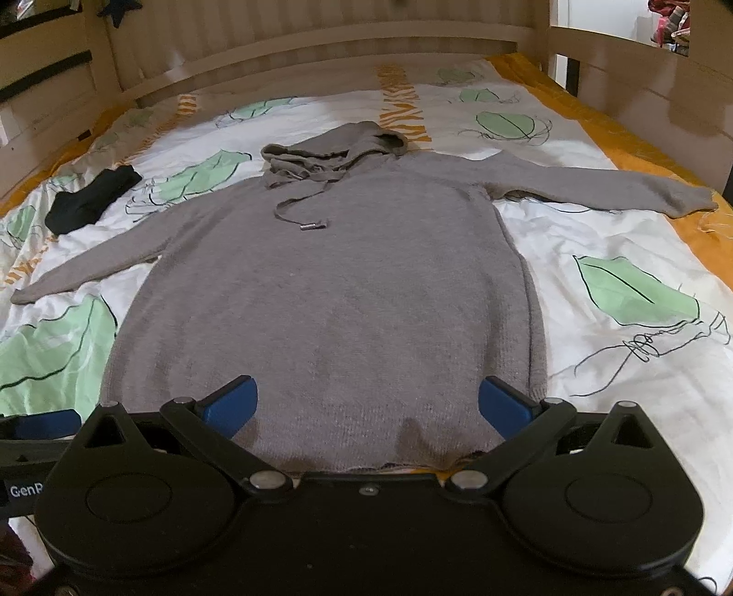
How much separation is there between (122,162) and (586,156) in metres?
1.204

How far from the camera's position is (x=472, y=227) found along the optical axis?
347 mm

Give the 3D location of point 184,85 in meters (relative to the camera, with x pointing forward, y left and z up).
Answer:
(1.089, 0.807, 0.933)

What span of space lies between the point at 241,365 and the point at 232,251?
0.172 meters

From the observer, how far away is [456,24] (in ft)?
3.009

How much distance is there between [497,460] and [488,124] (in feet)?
2.289

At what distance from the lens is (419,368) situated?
0.790 ft

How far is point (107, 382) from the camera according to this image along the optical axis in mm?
244

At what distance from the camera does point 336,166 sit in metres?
0.494

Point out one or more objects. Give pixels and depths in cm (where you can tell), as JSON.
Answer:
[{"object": "wooden headboard", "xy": [320, 50], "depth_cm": 105.0}, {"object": "wooden side rail", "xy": [642, 77]}, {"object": "drawstring", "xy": [312, 226], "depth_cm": 39.0}]

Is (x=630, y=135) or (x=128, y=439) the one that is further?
(x=630, y=135)

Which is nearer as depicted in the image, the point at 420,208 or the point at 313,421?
the point at 313,421

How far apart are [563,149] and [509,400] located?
59.4cm

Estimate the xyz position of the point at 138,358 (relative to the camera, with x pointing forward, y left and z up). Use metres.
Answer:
(0.266, 0.223, -0.055)

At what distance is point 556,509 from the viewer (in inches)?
1.71

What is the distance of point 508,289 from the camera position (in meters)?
0.270

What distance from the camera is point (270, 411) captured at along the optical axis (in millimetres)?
229
